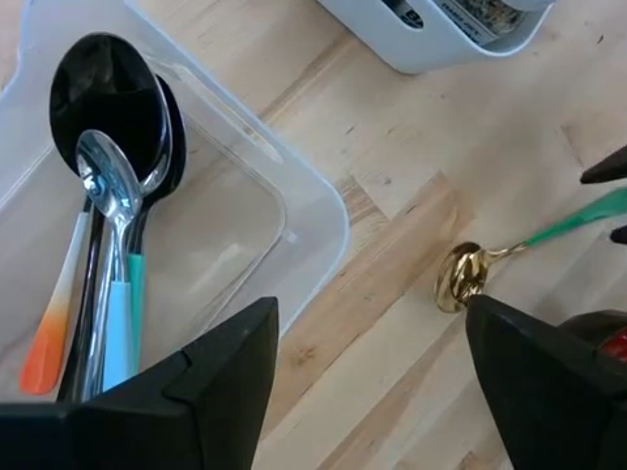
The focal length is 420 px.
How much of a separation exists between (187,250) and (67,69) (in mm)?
103

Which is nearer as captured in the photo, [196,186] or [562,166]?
[196,186]

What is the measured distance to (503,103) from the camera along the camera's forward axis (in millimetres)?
278

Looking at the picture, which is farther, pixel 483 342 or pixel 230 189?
pixel 230 189

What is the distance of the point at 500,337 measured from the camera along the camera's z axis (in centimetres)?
8.6

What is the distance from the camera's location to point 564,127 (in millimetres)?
293

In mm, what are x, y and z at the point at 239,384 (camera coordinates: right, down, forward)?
(-13, 27, 75)

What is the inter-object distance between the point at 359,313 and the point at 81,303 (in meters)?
0.156

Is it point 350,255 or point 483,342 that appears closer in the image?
point 483,342

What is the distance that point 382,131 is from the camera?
0.259 metres

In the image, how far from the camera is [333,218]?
0.258m

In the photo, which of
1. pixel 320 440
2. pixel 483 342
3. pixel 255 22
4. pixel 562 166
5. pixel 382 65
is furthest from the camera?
pixel 562 166

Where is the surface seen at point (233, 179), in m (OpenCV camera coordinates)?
(-0.045, -0.031, 0.240)

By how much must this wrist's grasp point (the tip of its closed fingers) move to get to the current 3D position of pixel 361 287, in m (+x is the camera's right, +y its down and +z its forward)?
(0.014, 0.014, 0.160)

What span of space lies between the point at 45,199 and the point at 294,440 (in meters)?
0.201

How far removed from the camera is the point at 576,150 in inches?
11.75

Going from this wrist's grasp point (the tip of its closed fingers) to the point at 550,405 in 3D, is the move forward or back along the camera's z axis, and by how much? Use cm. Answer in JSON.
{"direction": "back", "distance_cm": 3.8}

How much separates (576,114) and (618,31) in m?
0.069

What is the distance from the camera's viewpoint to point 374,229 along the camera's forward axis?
0.266 metres

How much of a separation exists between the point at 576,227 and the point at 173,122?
11.38 inches

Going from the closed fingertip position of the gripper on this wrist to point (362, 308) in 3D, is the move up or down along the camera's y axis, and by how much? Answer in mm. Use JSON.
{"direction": "down", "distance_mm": 27}

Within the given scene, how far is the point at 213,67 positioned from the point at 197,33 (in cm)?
1.8

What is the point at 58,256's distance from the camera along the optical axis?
222mm

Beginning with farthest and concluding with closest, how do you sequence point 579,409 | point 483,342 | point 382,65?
point 382,65
point 483,342
point 579,409

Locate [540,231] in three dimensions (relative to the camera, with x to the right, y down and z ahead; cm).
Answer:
(16.5, -0.2, 29.9)

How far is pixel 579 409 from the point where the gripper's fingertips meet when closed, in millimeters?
53

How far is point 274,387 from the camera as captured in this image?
263 mm
